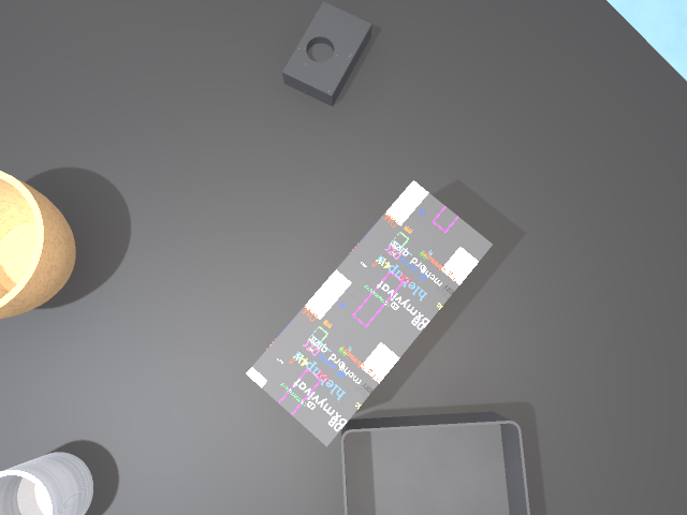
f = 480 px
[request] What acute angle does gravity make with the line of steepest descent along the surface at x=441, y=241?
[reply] 90 degrees
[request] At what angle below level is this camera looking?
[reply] 81 degrees
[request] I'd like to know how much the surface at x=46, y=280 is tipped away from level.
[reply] 86 degrees
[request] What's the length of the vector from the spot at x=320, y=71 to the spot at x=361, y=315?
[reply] 19.2 cm
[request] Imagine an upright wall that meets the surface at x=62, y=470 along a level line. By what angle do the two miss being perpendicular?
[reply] 89 degrees
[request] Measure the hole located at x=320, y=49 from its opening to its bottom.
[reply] 0.8 cm
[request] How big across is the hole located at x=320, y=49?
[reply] 2.1 cm
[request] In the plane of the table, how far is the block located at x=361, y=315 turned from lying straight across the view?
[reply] 49 degrees
